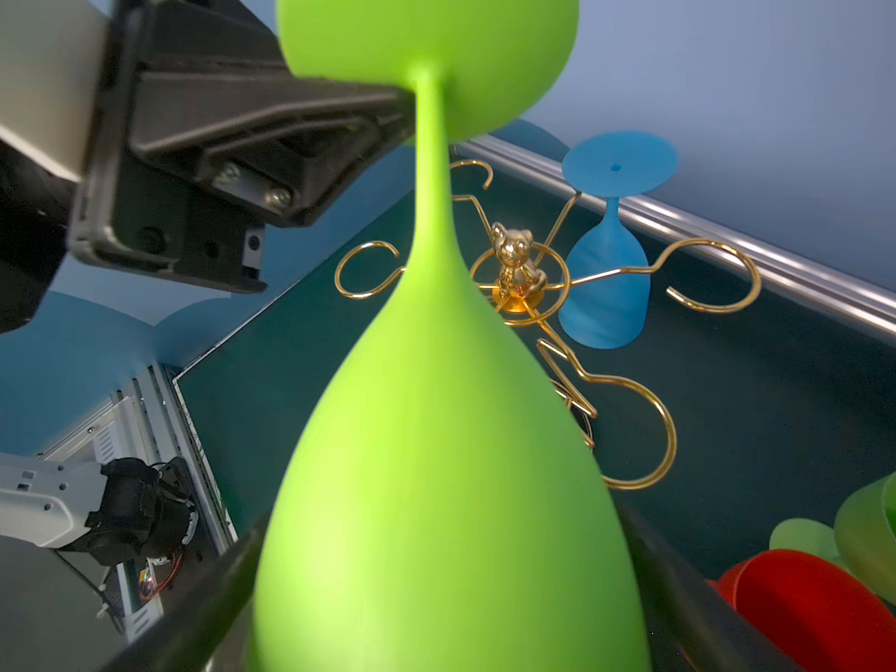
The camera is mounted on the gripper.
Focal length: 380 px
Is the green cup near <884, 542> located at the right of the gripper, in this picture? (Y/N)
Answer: Y
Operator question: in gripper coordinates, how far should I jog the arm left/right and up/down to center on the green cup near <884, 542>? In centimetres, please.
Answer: right by 28.9 centimetres and down by 14.9 centimetres
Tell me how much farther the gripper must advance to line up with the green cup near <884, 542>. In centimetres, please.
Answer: 8.9 centimetres
